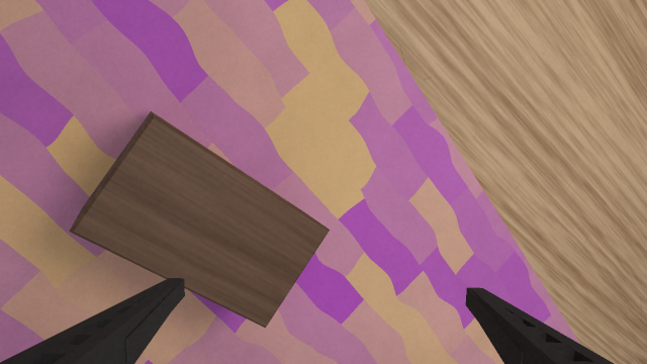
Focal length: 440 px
> Taking depth into account, what's the distance between the block at (199, 222) and the point at (11, 14)? Use inches.
4.0 inches.
> What distance separates the point at (134, 9) from the point at (612, 282)? Use inches.
13.7 inches.
> What's the depth of the block at (199, 222) in this frame? Use inches.
6.3 inches.
> Is the distance from the camera to the point at (11, 14) greater than the distance to the point at (485, 177)?
No.
